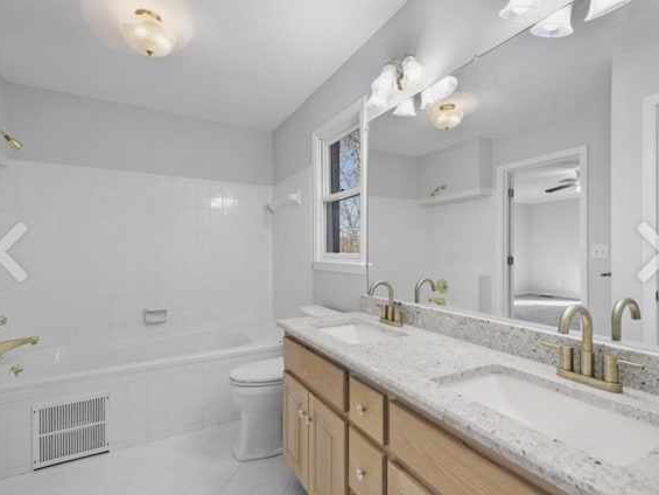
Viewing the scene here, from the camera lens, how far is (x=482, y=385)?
1.03 metres

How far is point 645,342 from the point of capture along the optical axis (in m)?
0.90

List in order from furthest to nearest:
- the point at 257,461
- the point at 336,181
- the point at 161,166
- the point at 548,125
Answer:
the point at 161,166
the point at 336,181
the point at 257,461
the point at 548,125

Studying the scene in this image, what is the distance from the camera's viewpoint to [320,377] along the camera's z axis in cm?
136

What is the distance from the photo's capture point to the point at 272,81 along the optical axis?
8.41ft

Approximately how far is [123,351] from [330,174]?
7.31 ft

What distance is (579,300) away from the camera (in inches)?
41.2

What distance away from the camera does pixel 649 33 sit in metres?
0.90

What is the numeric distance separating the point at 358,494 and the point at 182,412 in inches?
63.9

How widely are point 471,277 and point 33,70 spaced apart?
10.2 ft

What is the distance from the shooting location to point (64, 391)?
6.58 feet

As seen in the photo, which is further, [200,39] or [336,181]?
[336,181]

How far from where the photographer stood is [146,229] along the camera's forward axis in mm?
3000

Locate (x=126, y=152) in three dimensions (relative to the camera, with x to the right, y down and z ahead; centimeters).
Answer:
(-174, -82, 294)

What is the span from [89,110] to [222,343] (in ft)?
7.39

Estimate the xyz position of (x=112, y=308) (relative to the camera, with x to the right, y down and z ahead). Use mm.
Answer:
(-1800, 509, 2847)

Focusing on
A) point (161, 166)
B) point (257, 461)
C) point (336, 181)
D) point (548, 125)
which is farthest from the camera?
point (161, 166)

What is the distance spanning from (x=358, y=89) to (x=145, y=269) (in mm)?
2303

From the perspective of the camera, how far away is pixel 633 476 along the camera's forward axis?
531 mm

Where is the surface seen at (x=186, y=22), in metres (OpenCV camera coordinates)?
(-0.79, -1.25, 1.90)

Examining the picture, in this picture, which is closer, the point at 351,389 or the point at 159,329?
the point at 351,389

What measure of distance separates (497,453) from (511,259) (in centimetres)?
80

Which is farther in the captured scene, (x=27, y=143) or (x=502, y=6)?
(x=27, y=143)
